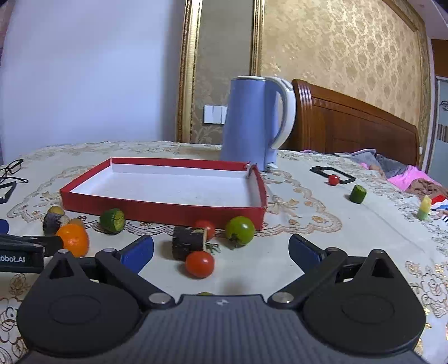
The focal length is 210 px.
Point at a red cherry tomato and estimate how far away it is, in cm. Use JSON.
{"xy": [199, 263], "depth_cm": 18.1}
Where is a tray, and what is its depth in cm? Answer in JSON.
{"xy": [168, 191], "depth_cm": 35.9}
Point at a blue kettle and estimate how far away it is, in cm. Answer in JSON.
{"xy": [252, 135], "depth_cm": 47.5}
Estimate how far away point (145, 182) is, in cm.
38.5
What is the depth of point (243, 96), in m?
0.457
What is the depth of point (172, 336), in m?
0.041
